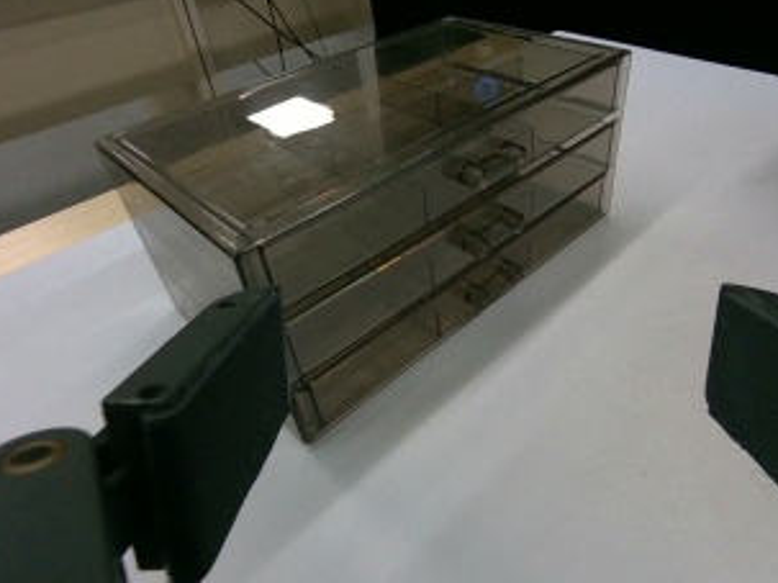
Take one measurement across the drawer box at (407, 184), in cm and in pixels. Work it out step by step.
Actual size ≈ 16.5 cm
Opposite edges: (313, 64), (495, 297)
Size in pixels = √((495 − 313)² + (297 − 64)²) = 296 px
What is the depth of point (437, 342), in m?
0.278
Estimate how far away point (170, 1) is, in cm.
139.1
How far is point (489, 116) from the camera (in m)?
0.244
